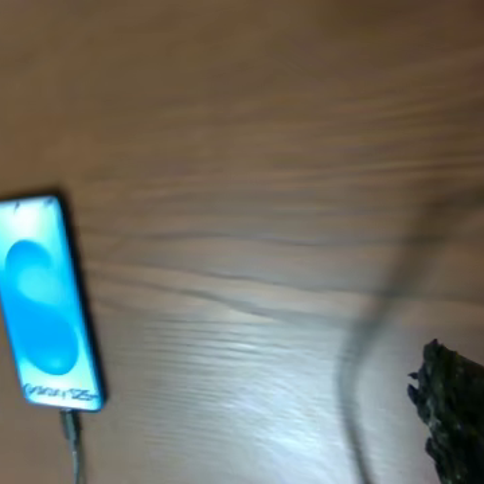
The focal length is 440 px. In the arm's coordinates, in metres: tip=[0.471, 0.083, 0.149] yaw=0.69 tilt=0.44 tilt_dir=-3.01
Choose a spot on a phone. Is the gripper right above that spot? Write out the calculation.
Phone: pixel (23, 222)
Where the gripper would land: (294, 249)
Offset right in the picture ≈ -0.179 m
Offset up in the picture ≈ 0.004 m
Picture right, in the arm's axes = (cos(yaw), sin(yaw)) = (cos(0.69), sin(0.69)) = (0.771, 0.637)
Picture up, in the arm's axes = (-sin(yaw), cos(yaw)) = (-0.637, 0.771)
Move = offset right × picture right + offset up × picture up = -0.179 × (0.771, 0.637) + 0.004 × (-0.637, 0.771) = (-0.141, -0.111) m
Goal = tip + move = (0.471, 0.083) + (-0.141, -0.111) = (0.330, -0.028) m
Length of the move = √((-0.141)² + (-0.111)²) = 0.179 m
Lined up (within 0.02 m)? 0.179 ≥ 0.02, so no
